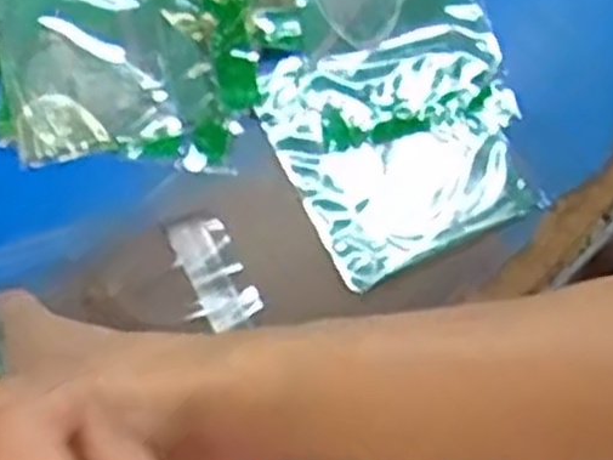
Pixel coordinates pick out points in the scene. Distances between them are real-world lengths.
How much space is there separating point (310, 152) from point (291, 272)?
0.070m

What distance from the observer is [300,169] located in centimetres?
49.9

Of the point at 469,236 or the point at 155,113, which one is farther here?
the point at 155,113

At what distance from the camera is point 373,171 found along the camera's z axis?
0.494 m

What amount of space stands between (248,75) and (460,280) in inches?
6.61

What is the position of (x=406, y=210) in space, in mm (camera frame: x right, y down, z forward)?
(51, -10, 482)

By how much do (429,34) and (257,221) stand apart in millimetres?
148

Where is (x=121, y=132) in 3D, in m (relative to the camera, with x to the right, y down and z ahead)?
(-0.101, -0.053, 0.520)

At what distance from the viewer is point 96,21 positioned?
0.531 meters

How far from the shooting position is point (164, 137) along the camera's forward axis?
1.695ft

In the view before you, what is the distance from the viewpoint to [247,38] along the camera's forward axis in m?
0.530

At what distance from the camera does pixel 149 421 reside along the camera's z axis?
317 mm

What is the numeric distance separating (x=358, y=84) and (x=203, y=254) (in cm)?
12.6

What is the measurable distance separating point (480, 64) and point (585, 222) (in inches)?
4.18

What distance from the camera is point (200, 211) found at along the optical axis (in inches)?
19.51

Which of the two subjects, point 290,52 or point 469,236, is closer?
point 469,236

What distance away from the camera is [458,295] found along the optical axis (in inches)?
18.03

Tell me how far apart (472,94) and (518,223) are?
0.079 meters

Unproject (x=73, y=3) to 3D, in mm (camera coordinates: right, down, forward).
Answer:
(-131, -128, 532)

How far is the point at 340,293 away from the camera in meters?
0.466
